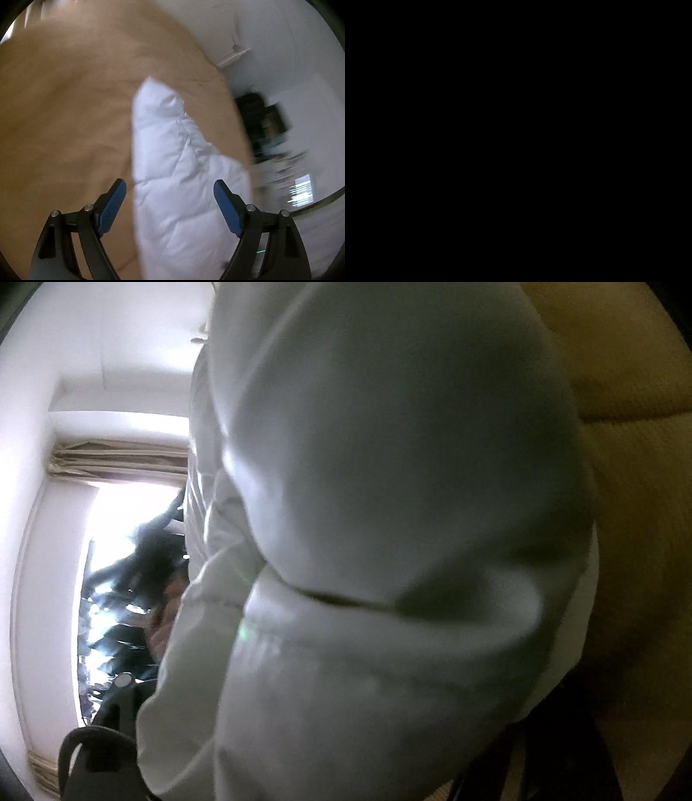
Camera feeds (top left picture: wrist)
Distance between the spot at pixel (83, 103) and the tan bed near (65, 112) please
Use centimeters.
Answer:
3.0 centimeters
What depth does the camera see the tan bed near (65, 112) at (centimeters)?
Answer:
12.0 centimeters
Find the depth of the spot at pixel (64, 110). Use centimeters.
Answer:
12.0 centimeters
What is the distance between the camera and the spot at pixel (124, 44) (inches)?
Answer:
9.9 inches
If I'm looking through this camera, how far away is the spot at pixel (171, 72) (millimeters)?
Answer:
362 millimeters
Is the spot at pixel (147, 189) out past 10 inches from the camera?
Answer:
no
